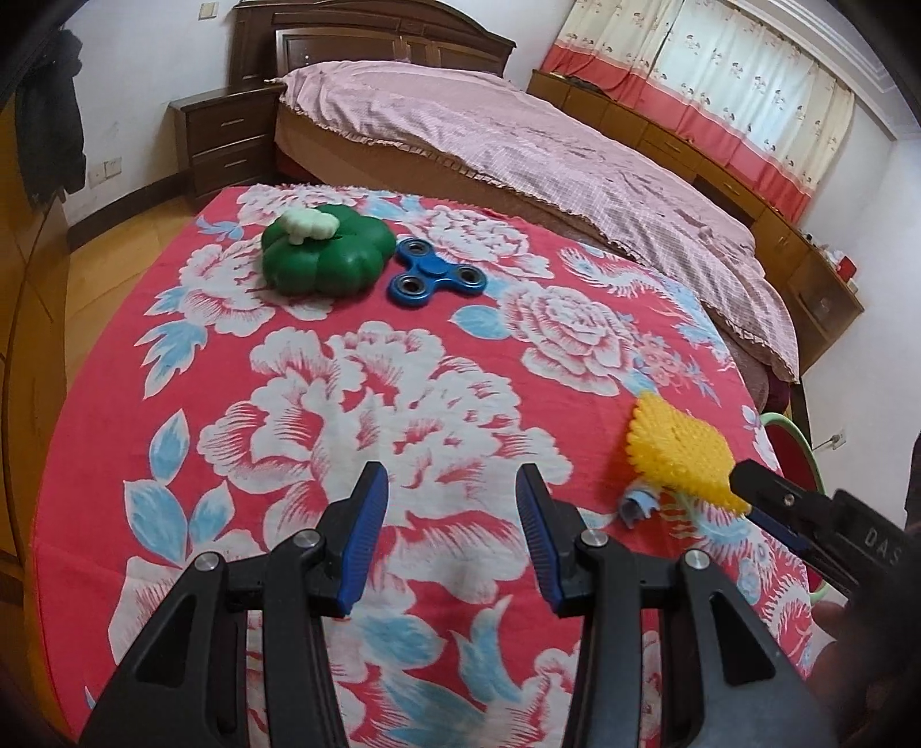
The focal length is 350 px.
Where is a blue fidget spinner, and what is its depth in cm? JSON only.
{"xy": [430, 274], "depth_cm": 23.2}
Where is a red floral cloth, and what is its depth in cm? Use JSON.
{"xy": [225, 408], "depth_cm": 14.8}
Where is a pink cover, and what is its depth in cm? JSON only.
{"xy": [519, 144], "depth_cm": 77.2}
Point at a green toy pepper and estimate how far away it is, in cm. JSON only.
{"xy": [343, 263], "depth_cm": 19.6}
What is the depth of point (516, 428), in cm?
18.5
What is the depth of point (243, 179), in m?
1.127
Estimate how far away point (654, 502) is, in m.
0.155
